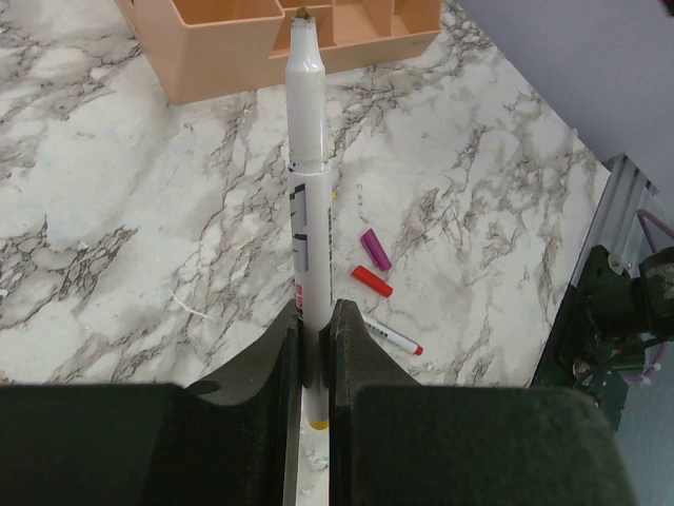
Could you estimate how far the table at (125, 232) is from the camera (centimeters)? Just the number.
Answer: 30.4
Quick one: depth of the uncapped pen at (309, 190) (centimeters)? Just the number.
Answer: 9.4
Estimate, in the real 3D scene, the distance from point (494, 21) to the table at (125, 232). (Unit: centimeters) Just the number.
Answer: 59.6
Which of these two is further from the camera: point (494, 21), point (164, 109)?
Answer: point (494, 21)
